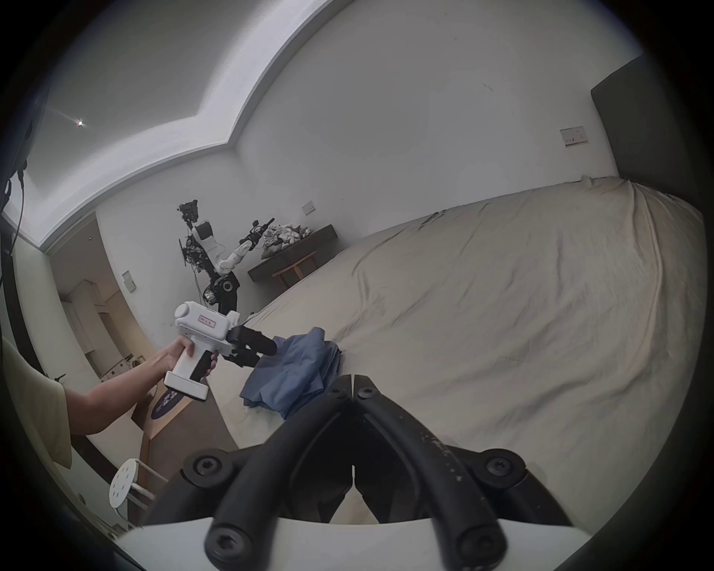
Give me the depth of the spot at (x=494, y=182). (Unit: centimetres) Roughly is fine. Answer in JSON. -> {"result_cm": 98}
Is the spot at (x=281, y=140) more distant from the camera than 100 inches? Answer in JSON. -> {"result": false}
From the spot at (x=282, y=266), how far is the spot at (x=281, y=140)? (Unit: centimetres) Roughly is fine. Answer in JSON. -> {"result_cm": 126}
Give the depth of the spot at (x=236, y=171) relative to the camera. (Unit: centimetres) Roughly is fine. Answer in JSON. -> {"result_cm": 213}
